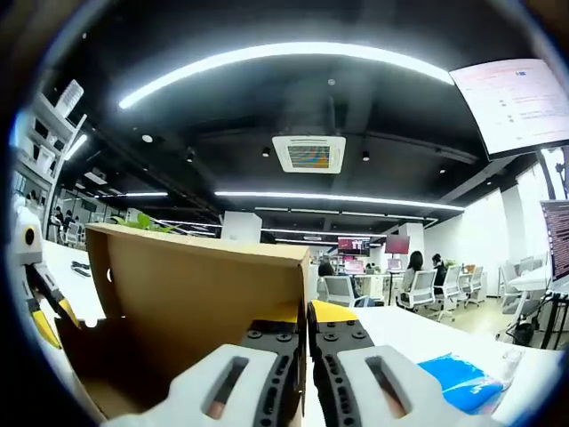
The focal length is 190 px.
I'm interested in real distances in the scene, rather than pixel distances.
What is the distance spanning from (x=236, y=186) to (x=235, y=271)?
4.093 metres

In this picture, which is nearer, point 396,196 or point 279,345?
point 279,345

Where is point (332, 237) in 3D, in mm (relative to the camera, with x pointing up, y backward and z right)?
(-633, -5415, 968)

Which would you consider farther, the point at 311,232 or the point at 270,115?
the point at 311,232

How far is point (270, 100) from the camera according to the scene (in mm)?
1894

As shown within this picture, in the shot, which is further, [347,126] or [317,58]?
[347,126]

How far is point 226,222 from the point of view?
17.958 feet

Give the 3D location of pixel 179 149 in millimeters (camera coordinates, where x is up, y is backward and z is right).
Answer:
(1185, -2641, -2110)

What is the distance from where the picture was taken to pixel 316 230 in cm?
546.6

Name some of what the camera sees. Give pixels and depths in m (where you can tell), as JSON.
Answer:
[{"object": "blue packet", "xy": [463, 381]}, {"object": "counter", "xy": [418, 334], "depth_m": 0.422}, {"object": "ceiling vent", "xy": [308, 153], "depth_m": 2.540}]

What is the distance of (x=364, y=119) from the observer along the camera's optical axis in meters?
2.044

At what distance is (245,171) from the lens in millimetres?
3353

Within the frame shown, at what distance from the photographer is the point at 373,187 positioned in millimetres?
3588

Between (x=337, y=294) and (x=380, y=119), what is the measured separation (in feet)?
8.090

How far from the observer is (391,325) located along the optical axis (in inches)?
22.13

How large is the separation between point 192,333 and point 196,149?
3.329 meters

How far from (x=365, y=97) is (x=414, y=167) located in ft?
5.769

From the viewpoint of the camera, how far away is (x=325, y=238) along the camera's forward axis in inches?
212.33
